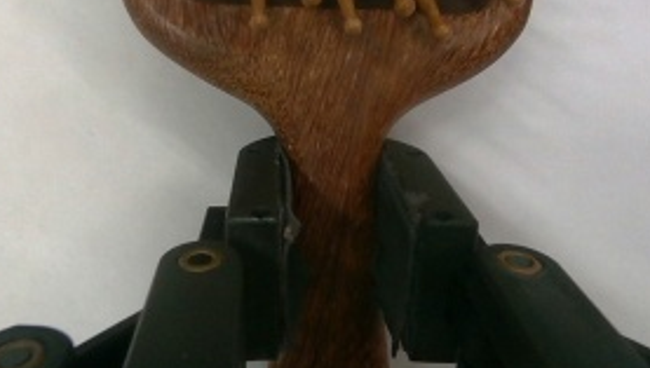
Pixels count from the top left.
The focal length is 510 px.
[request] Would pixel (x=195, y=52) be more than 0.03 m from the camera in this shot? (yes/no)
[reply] Yes
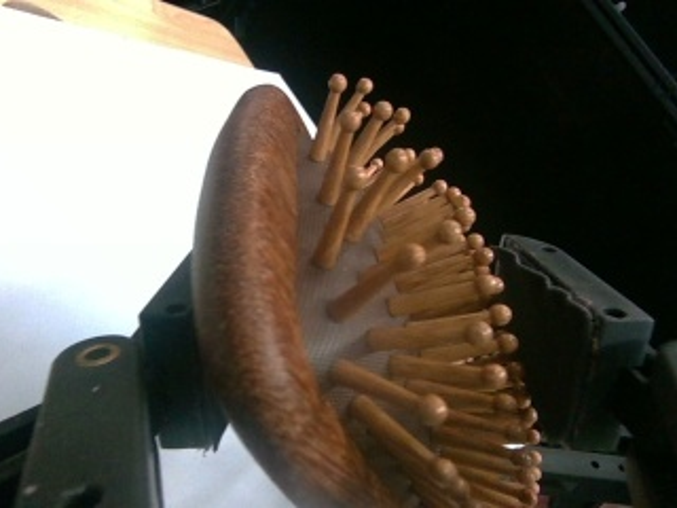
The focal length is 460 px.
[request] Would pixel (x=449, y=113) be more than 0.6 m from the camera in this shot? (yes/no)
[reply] Yes
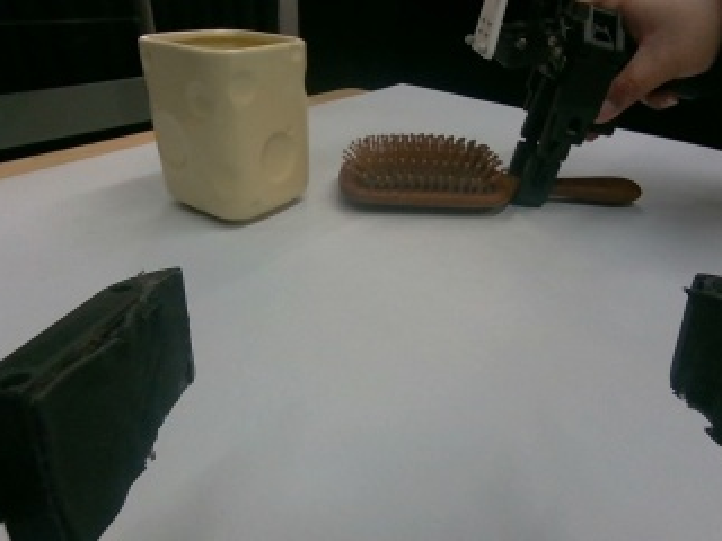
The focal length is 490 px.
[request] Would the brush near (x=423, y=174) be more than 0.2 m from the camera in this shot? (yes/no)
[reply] Yes
